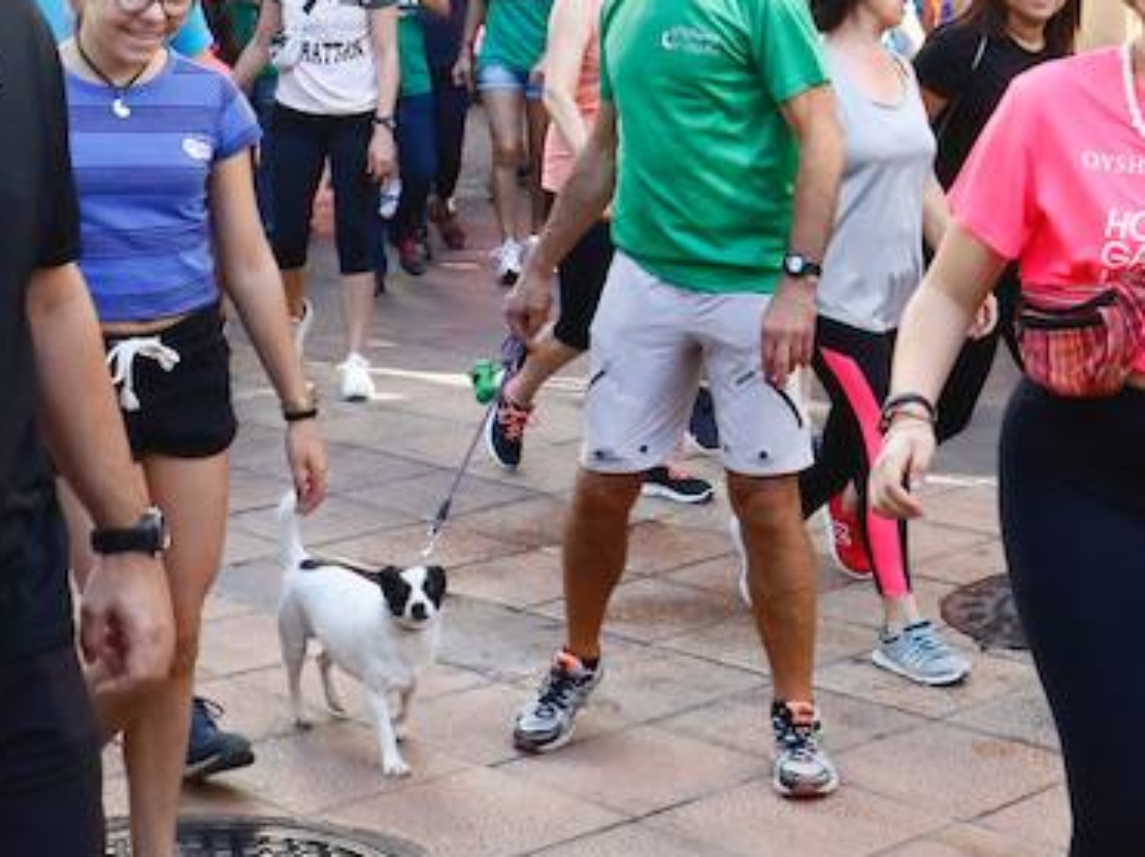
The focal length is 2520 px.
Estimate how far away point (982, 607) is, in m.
6.715
